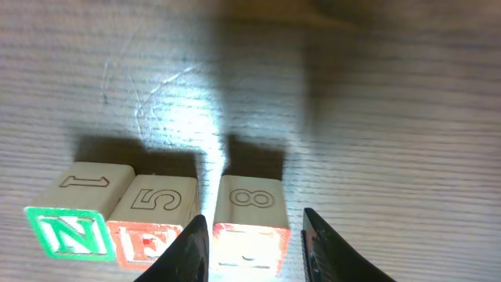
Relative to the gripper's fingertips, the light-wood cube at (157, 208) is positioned 37 mm to the left, 2 mm up and 11 mm forward.
